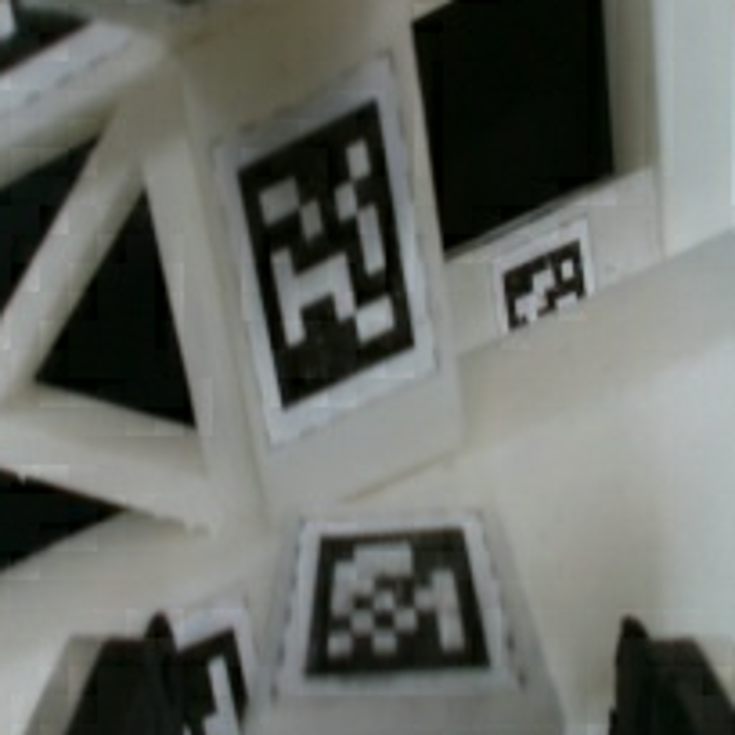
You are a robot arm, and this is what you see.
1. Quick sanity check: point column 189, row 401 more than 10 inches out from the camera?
No.
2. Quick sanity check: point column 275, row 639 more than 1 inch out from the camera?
Yes.
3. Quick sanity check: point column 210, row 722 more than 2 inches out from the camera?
Yes.
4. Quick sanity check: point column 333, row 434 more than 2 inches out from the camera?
Yes.
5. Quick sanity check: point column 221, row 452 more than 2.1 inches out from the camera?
Yes.
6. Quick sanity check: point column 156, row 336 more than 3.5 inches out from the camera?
Yes.
